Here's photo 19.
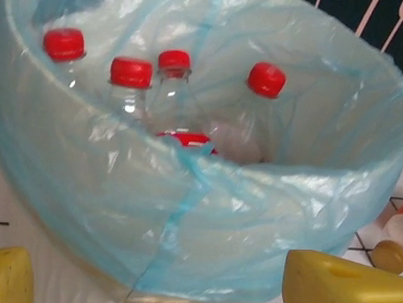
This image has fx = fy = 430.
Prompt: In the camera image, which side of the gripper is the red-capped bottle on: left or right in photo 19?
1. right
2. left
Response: 2

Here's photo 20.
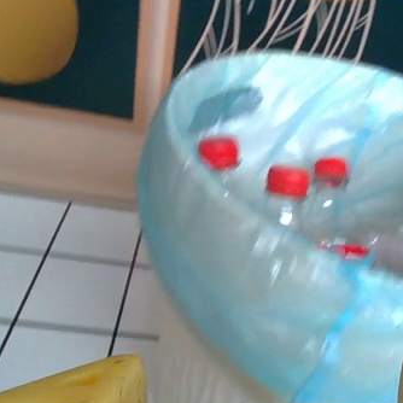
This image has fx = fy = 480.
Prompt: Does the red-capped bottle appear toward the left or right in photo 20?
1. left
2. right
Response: 2

